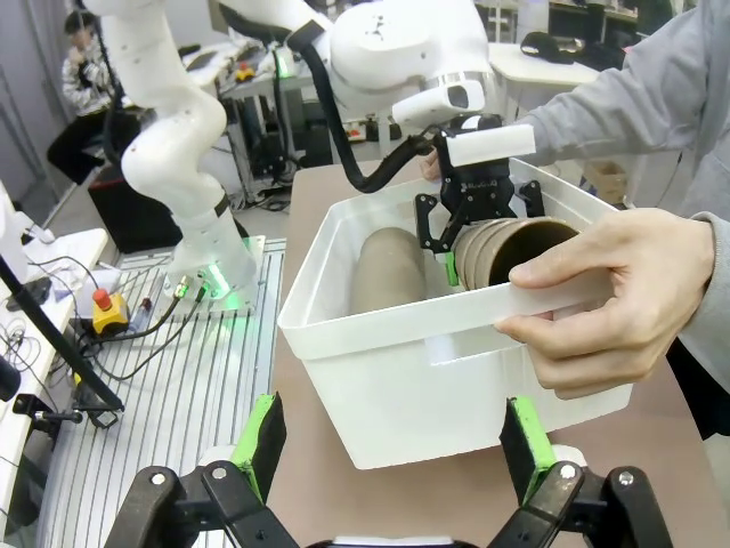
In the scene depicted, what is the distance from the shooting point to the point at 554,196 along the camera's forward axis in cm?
40.2

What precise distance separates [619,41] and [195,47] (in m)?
4.243

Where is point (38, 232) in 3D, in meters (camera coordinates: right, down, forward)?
(-0.926, -0.149, 0.911)

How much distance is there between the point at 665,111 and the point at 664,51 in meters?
0.082

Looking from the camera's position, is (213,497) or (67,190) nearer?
(213,497)

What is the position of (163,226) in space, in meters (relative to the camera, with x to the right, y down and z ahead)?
(-1.141, -0.331, 2.157)

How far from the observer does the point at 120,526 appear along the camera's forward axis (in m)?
0.066

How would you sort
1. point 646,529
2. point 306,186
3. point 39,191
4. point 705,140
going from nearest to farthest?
1. point 646,529
2. point 705,140
3. point 306,186
4. point 39,191

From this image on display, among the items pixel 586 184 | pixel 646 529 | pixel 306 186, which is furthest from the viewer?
pixel 586 184

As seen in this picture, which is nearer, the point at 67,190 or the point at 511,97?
the point at 511,97

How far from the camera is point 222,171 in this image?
7.846 feet

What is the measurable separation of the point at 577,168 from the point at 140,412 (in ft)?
9.203

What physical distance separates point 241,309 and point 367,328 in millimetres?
656

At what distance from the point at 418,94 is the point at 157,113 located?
48.5 centimetres

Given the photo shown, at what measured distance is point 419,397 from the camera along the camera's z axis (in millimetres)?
277

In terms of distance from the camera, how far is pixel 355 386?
10.81 inches

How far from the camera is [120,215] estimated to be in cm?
208.0

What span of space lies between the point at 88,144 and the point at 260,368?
110.12 inches

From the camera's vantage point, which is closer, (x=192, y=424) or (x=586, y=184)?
(x=192, y=424)

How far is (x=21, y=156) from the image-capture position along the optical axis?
2.412 meters

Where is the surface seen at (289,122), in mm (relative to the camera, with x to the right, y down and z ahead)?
(-474, -1018, 2447)

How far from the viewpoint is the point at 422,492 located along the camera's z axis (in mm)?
437

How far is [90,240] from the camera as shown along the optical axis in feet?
3.075
